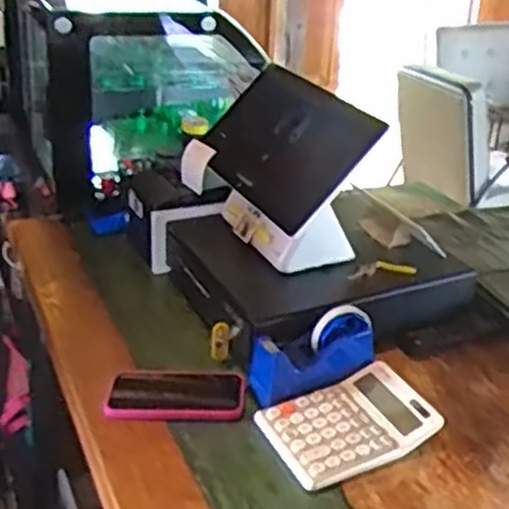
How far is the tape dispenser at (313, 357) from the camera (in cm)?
97.2
